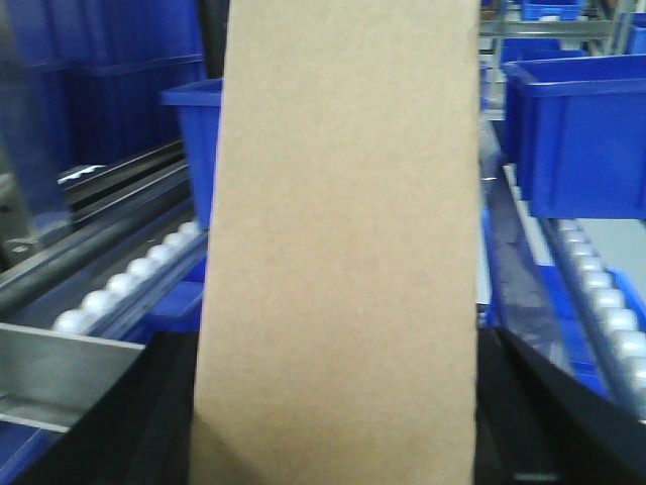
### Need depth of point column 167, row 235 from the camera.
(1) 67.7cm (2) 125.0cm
(1)

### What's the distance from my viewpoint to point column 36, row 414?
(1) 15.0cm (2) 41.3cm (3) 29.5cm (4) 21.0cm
(2)

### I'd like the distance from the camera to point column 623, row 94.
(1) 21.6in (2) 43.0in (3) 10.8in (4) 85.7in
(1)

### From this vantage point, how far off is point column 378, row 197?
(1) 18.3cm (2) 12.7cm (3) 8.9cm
(3)

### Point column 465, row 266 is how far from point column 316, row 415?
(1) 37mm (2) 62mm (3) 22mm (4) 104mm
(1)

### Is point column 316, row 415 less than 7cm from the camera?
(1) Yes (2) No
(2)

